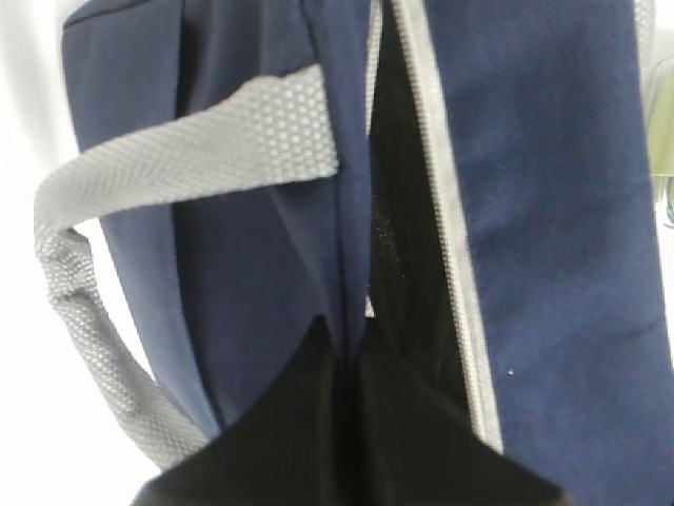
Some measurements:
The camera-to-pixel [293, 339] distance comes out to 0.145 m.
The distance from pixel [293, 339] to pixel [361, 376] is 0.057 m.
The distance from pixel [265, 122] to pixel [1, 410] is 0.270 m.
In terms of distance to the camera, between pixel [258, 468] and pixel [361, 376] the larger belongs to pixel [361, 376].
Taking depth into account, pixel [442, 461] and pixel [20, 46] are 0.293 m apart.
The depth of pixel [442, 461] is 0.065 m.
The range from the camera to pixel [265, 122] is 0.101 m.
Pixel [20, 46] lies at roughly 0.265 m from the camera.
